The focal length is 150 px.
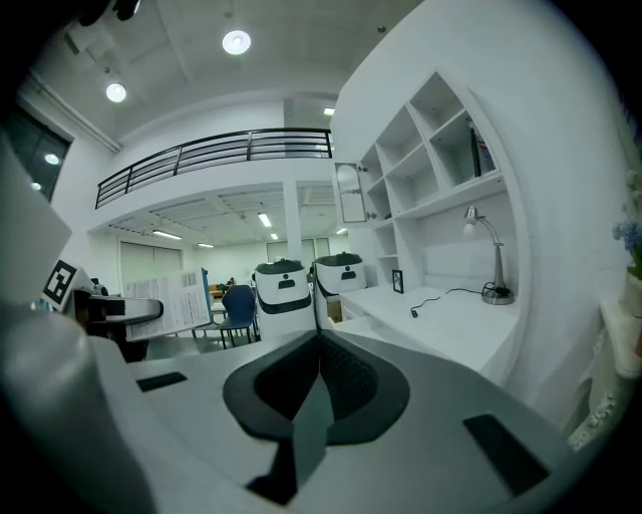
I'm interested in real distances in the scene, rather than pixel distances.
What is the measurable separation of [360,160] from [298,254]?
153.1 centimetres

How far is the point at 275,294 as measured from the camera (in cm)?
139.8

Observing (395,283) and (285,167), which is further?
(285,167)

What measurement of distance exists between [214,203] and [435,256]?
11.904 feet

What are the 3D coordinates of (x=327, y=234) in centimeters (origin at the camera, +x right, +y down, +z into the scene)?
(26.2, -71.2, 481.5)

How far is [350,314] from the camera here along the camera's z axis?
958mm

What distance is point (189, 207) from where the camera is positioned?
263.9 cm

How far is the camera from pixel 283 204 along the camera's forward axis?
357.0 cm

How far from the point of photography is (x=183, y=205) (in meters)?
2.472

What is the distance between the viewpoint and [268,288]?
4.597ft

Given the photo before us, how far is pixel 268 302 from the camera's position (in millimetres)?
1383

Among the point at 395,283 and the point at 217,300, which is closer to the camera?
the point at 395,283

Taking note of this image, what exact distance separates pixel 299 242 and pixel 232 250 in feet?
12.381

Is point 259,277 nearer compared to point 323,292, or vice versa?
point 259,277

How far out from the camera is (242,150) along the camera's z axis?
2301 mm

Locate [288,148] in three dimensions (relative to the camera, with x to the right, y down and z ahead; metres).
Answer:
(-0.594, -2.083, 2.509)

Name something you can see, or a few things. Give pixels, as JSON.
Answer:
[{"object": "box", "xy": [172, 304]}]

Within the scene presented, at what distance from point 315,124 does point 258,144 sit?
179.9 cm
